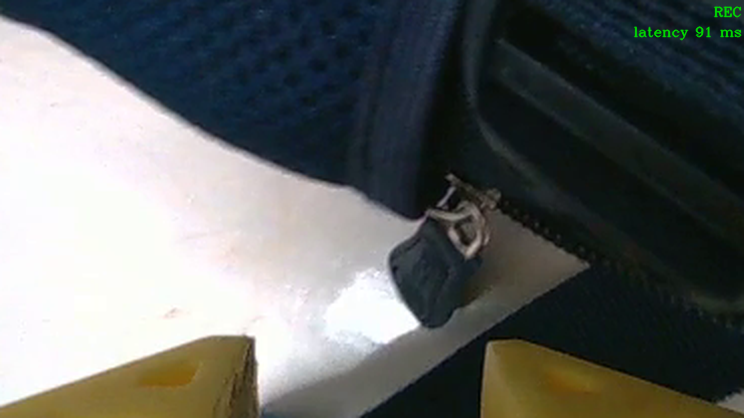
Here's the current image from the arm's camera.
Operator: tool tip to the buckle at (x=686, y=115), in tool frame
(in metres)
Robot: right by 0.023, up by 0.044 and back by 0.016
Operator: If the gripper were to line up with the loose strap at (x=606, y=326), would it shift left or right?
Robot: right
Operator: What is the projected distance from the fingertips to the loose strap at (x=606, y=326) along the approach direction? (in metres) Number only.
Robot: 0.017
